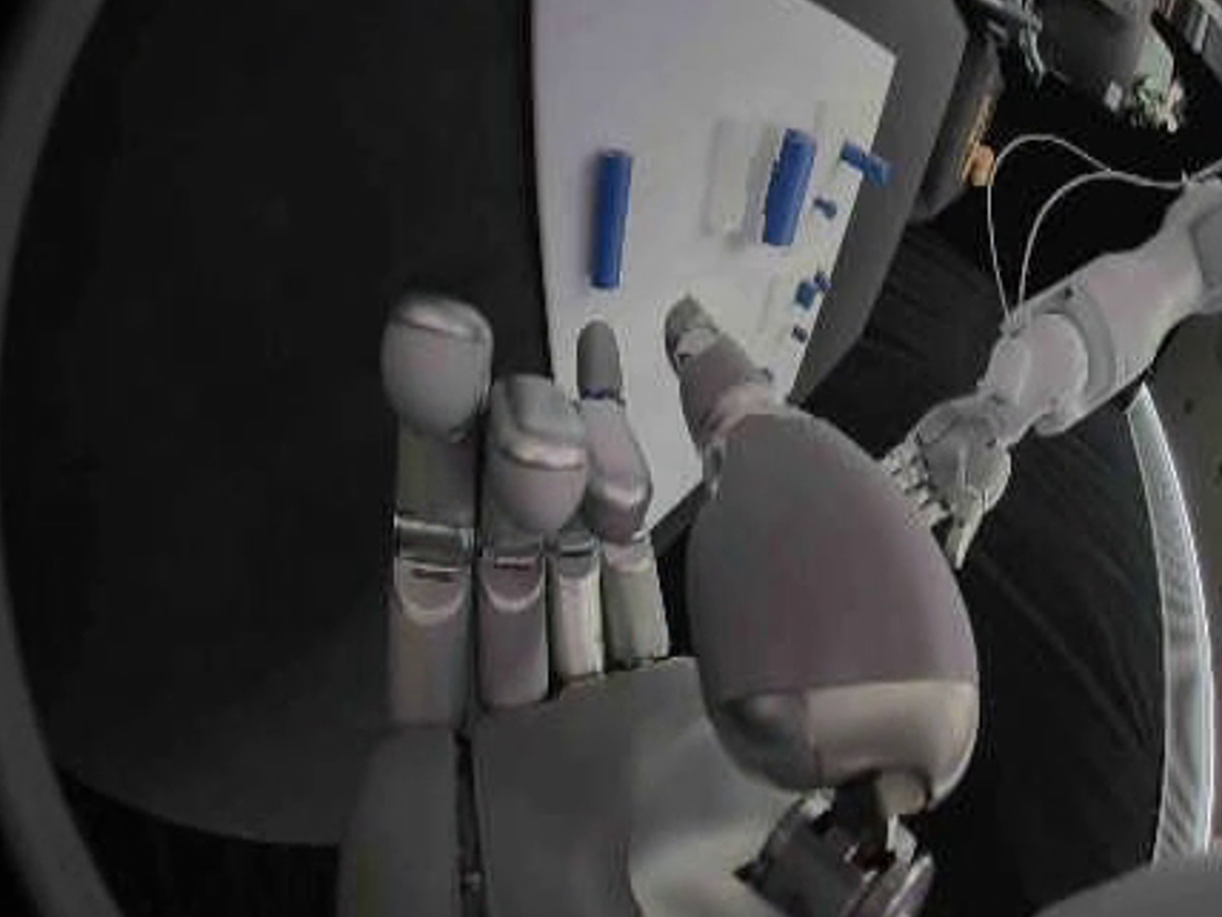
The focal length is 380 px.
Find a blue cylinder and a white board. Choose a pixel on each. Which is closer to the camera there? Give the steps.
Blue cylinder: pixel (792, 169), depth ≈ 19.8 cm
White board: pixel (678, 58), depth ≈ 13.6 cm
Comparison: 13.6 < 19.8
Answer: white board
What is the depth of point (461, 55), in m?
0.087
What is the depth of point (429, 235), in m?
0.113
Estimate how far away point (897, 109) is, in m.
0.331
